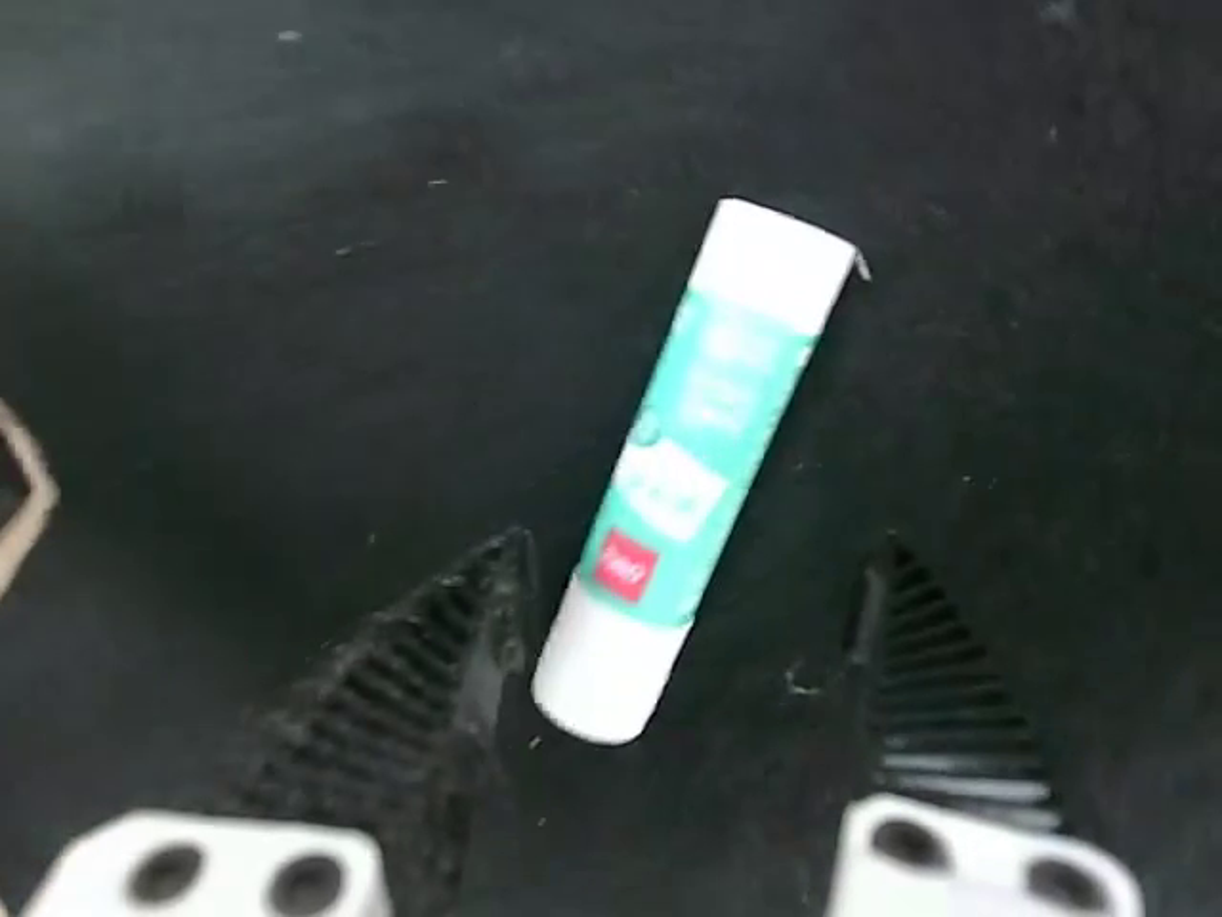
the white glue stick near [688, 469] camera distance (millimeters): 128
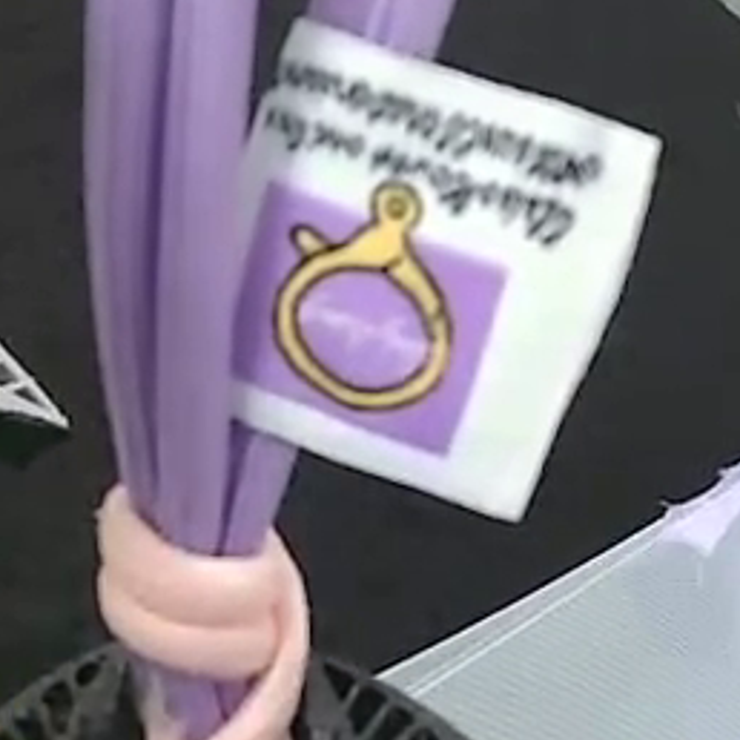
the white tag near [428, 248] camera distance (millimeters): 95
